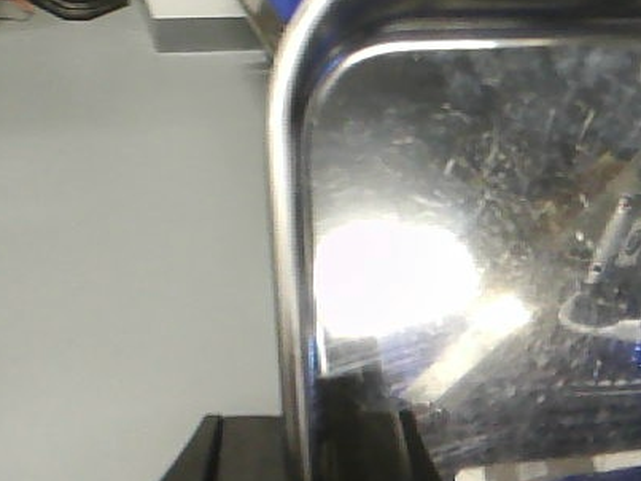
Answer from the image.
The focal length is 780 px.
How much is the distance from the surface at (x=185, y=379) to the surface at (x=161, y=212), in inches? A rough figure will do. Roughly 19 in
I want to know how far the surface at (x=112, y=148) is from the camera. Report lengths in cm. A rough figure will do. Roughly 201 cm
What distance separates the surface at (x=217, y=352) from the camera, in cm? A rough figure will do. Roughly 160 cm
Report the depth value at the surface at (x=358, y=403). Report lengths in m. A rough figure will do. Roughly 0.13 m
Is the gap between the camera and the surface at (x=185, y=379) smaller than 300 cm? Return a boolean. True
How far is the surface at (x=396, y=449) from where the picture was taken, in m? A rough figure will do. Roughly 0.11 m
